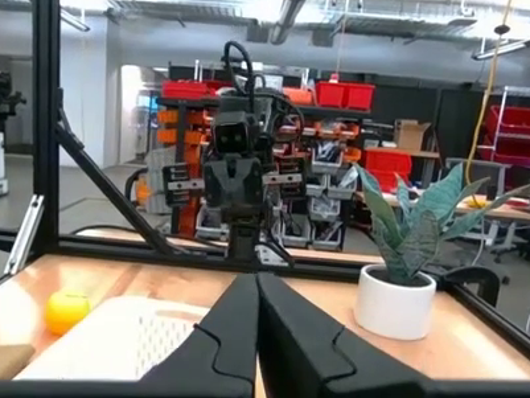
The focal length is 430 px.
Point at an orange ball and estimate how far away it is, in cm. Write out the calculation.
Location: (68, 306)
Edge pixels: (46, 326), (81, 294)
Apparent span = √((81 - 46)² + (326 - 294)²) = 47 px
True span ≈ 5.3 cm
Depth = focal length · true span / apparent span = 430 · 5.3 / 47 = 48.5 cm
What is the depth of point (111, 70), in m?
4.989
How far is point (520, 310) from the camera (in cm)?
283.7
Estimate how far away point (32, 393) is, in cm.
3.4
